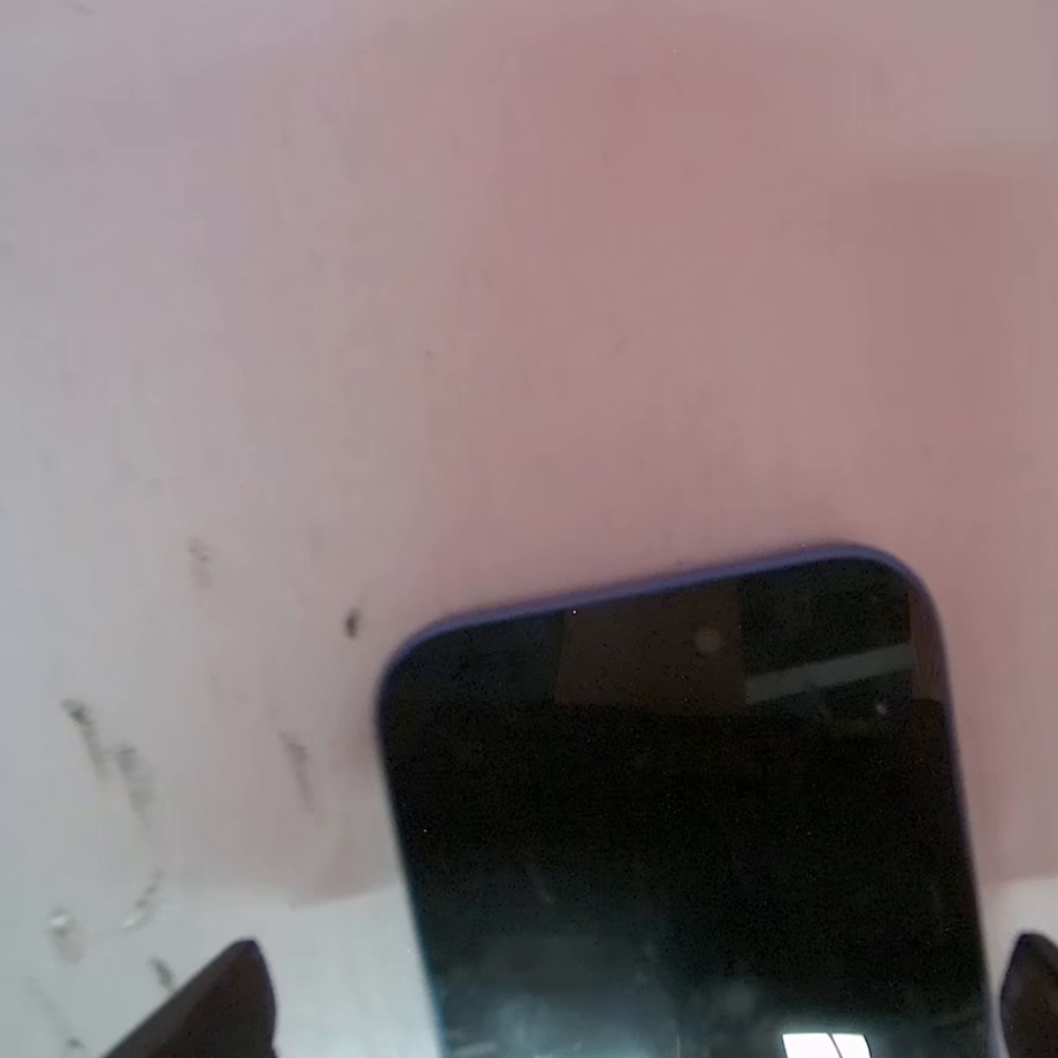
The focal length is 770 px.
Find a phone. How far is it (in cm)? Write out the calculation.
Location: (671, 765)
Edge pixels: (424, 959), (974, 881)
Apparent size = √((974 − 424)² + (959 − 881)²) = 556 px
Actual size ≈ 7.7 cm
Depth = focal length × actual size ÷ apparent size = 770 × 7.7 ÷ 556 = 10.7 cm
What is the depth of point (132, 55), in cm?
10.1
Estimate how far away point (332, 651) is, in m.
0.11
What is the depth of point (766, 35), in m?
0.10
